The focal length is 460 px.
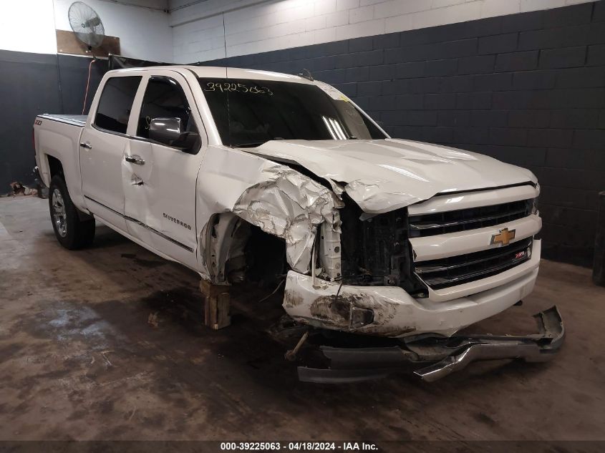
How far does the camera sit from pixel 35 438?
92.4 inches

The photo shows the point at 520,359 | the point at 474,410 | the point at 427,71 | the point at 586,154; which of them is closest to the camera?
the point at 474,410

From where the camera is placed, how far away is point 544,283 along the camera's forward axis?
482 cm

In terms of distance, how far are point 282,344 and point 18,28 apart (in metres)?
9.26

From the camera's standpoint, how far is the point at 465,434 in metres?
2.45

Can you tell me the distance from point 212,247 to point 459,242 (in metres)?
1.55

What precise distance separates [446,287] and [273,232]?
3.14 ft

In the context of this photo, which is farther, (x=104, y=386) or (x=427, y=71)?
(x=427, y=71)

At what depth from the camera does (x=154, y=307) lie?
4.01m

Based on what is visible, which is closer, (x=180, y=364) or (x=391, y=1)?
(x=180, y=364)

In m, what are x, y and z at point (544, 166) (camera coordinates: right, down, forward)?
(2.86, -0.71, 5.39)

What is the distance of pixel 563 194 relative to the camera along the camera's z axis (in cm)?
530

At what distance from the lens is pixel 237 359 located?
10.4 ft

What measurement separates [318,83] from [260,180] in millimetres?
2102

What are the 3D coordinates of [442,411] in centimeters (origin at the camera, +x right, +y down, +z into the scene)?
(81, 108, 264)

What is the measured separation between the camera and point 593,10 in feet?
15.7

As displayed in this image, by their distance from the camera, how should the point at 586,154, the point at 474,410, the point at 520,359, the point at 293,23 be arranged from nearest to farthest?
the point at 474,410 < the point at 520,359 < the point at 586,154 < the point at 293,23

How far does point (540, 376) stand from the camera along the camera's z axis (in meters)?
3.05

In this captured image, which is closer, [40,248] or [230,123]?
[230,123]

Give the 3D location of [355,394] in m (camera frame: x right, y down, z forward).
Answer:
(0.33, 1.03, 2.80)

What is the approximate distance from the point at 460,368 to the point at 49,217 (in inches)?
279

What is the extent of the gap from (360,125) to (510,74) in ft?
8.57

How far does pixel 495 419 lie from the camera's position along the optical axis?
2.58 meters
